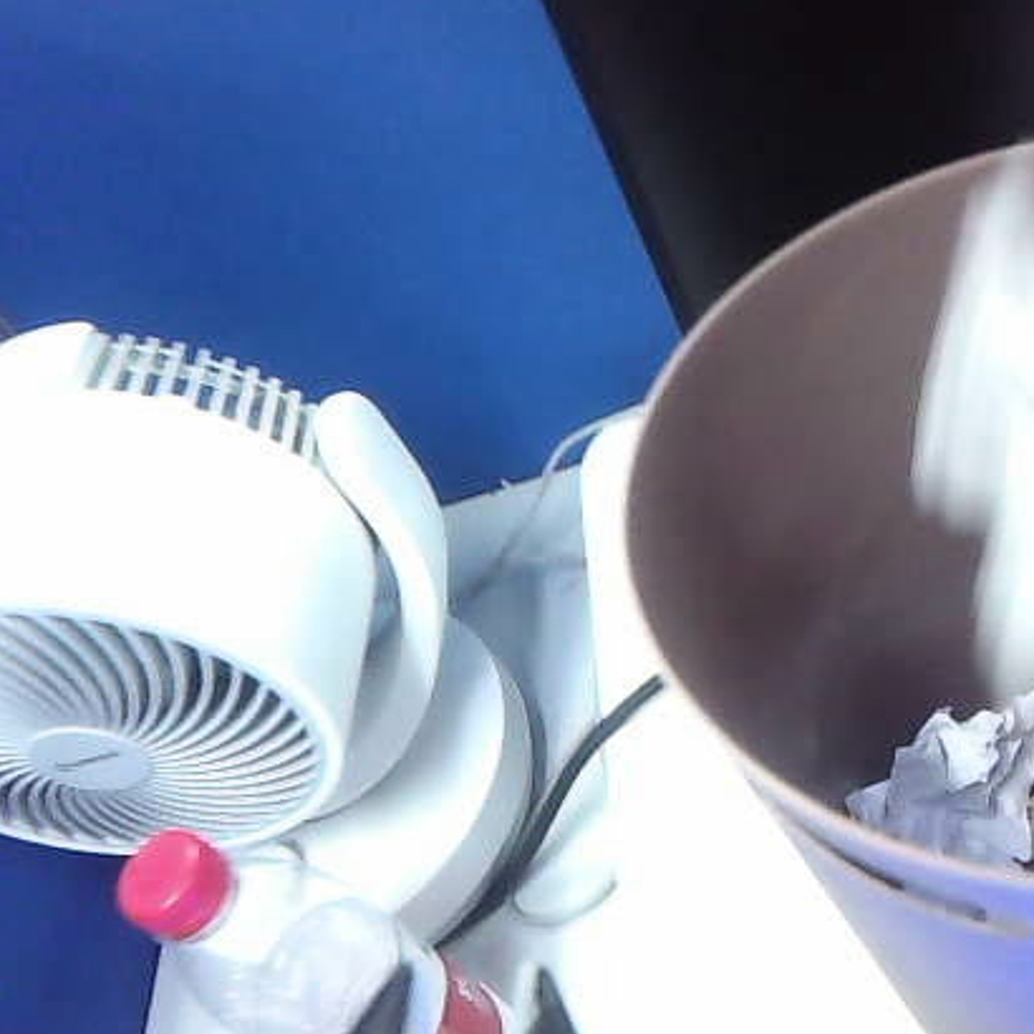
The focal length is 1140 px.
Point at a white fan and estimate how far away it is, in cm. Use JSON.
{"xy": [137, 621], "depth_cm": 40.5}
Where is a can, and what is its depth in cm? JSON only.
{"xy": [765, 546], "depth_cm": 35.3}
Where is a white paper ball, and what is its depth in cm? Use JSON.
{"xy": [964, 783], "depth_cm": 40.1}
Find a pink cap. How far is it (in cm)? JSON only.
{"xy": [175, 886], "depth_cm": 36.9}
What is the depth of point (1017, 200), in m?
0.305
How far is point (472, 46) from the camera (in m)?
0.516
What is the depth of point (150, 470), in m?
0.440
